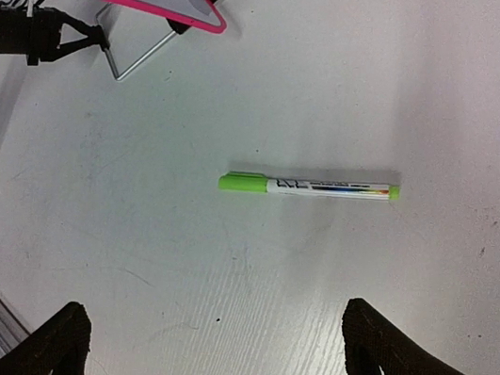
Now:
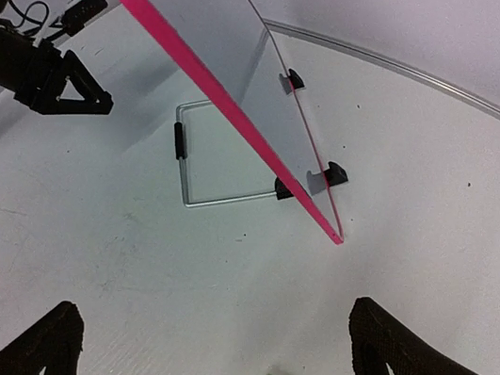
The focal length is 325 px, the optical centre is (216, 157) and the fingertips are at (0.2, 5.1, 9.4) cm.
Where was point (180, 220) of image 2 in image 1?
[120, 93]
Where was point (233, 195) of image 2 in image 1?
[148, 51]
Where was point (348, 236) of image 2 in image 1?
[249, 27]
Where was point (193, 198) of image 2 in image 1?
[121, 71]
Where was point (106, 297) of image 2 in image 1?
[94, 183]
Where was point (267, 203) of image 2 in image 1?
[174, 42]
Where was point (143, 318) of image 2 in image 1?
[122, 181]
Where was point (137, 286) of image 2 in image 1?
[110, 160]
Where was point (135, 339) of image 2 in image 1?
[121, 201]
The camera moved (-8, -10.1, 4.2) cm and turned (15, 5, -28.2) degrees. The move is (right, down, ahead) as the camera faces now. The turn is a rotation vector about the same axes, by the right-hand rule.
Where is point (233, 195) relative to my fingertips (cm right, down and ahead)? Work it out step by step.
In image 1: (148, 51)
Lens distortion: too large to triangulate
Depth by eye ≈ 34.0 cm
Right of the camera = (x - centre x) * depth / focal length = (233 - 216) * 34.0 / 325 = 1.8 cm
Down from the camera = (y - centre y) * depth / focal length = (195 - 157) * 34.0 / 325 = 4.0 cm
Offset = (right, down, depth) - fingertips = (1.8, 4.0, 34.0) - (0.2, 5.1, 9.4) = (1.6, -1.1, 24.6) cm
Would the fingertips close on that exact spot? no
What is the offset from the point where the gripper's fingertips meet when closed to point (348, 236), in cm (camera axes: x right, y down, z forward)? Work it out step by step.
In image 1: (249, 27)
Lens distortion: too large to triangulate
Depth by eye ≈ 28.6 cm
Right of the camera ≈ 12.6 cm
Down from the camera ≈ 7.6 cm
Offset = (right, down, depth) - fingertips = (12.6, 7.6, 28.6) - (0.2, 5.1, 9.4) = (12.4, 2.5, 19.2) cm
Would the fingertips close on that exact spot? no
